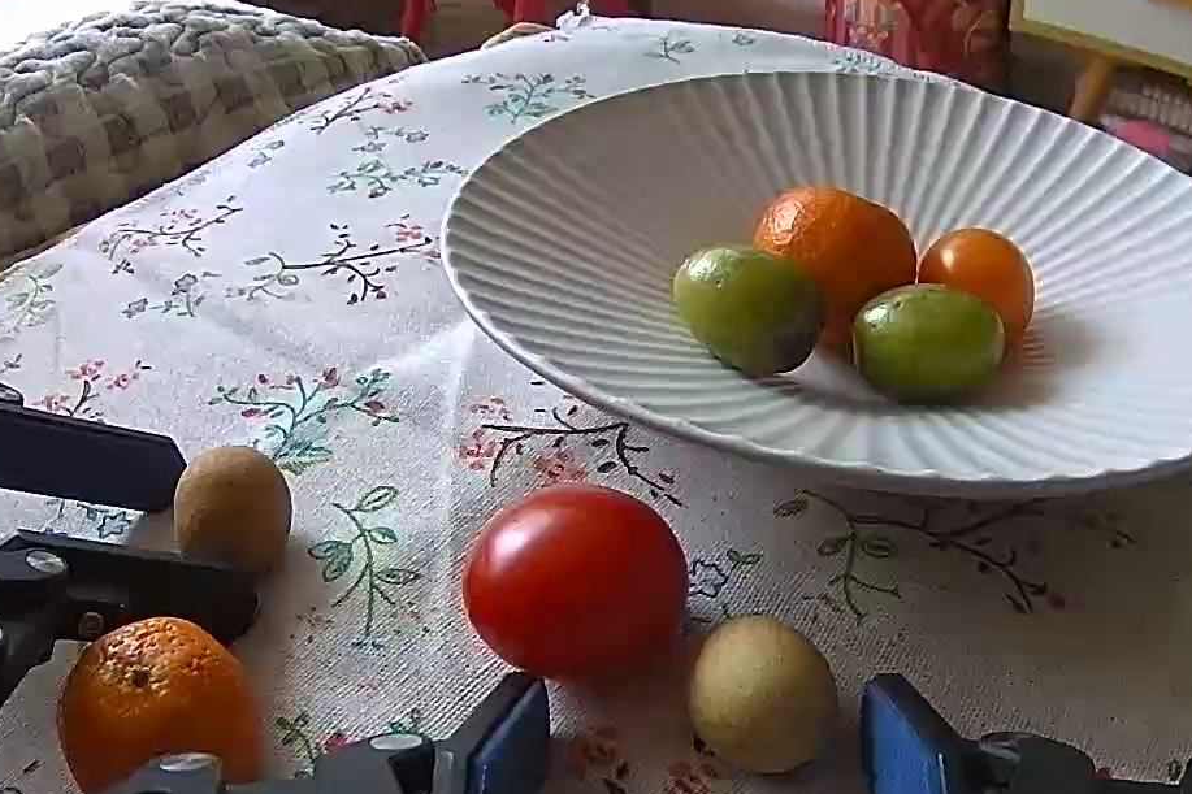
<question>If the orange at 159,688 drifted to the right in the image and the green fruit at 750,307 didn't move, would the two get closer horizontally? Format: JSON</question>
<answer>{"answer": "yes"}</answer>
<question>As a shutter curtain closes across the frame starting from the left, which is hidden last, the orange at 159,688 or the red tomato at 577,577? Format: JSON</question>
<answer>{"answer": "the red tomato"}</answer>
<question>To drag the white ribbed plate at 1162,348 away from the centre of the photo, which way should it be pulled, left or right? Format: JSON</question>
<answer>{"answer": "right"}</answer>
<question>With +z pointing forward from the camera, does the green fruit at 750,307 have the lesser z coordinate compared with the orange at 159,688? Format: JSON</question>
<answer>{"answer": "no"}</answer>
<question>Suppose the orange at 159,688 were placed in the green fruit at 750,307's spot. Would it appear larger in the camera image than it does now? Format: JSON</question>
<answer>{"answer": "no"}</answer>
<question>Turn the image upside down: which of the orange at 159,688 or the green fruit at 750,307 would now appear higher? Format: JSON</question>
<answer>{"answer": "the orange"}</answer>
